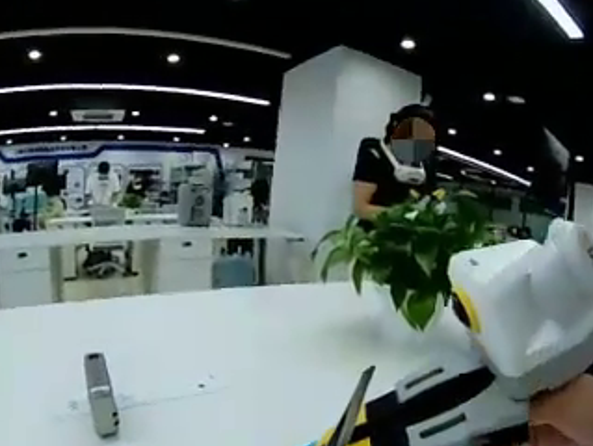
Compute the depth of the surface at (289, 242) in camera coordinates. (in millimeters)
3608mm
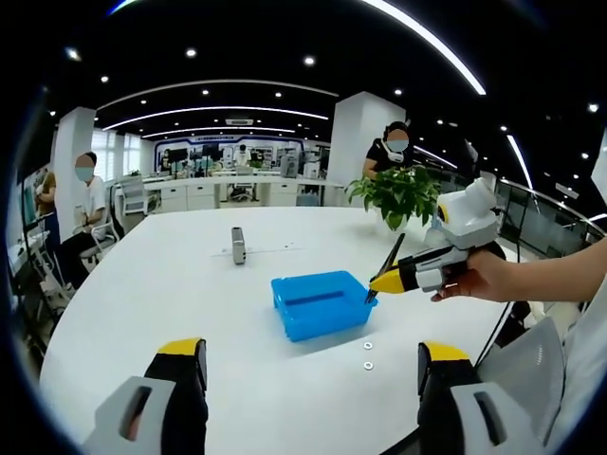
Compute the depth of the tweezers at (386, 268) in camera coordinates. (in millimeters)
253mm
